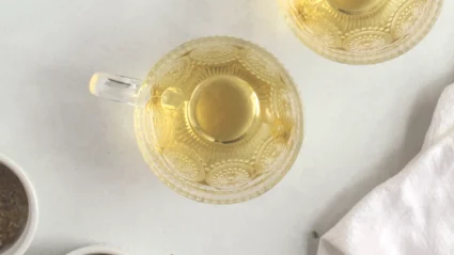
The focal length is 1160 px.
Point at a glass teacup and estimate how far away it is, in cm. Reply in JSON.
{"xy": [214, 117], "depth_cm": 63.1}
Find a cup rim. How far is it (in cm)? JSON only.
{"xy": [241, 191], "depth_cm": 61.6}
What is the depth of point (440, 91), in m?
0.653
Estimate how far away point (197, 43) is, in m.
0.617
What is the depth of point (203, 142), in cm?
63.2
